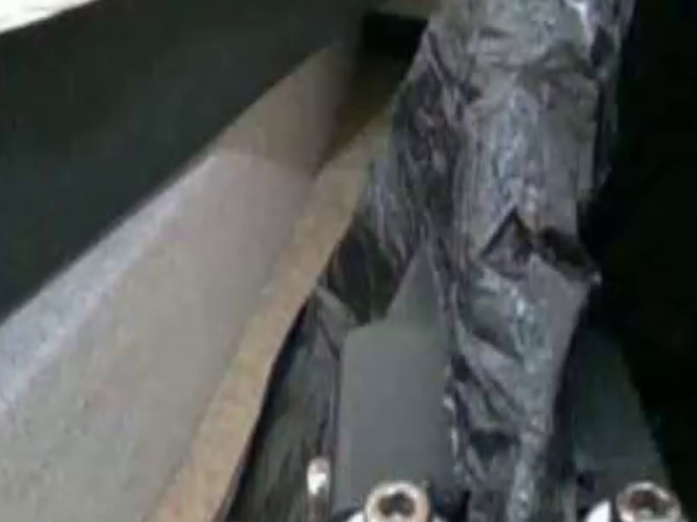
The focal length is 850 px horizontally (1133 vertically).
**Question:** How far off is pixel 406,467 from whoever took this picture (mm)? Just the number.
**Answer:** 101

**Question:** How far off is pixel 2,25 from whoever took this picture (mm)? Just the number.
**Answer:** 378

**Question:** How far off is pixel 147,79 from whoever took this picture (mm)? Just the number.
**Answer:** 522

**Question:** How far off is pixel 373,411 from whoever took this picture (mm)? Just the number.
**Answer:** 107

